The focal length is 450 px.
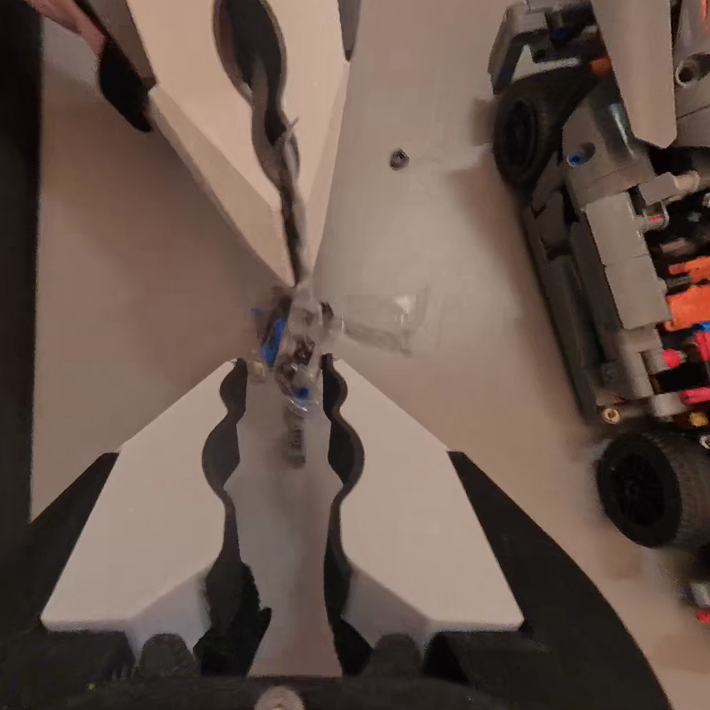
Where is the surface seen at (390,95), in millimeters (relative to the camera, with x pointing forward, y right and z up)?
(261, 14, 134)

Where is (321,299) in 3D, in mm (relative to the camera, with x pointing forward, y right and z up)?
(227, -20, 26)

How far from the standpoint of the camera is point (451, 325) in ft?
0.738

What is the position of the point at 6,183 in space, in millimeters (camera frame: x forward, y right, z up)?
(229, -191, 93)

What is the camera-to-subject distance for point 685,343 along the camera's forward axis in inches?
7.65

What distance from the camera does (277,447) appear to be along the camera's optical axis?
206 millimetres

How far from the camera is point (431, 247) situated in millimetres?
237

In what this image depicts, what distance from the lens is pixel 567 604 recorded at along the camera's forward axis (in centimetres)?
6.7

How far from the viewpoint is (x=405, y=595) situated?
0.211ft

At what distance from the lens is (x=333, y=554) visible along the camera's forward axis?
0.242 feet

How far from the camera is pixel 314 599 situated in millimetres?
187

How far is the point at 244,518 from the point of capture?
196mm
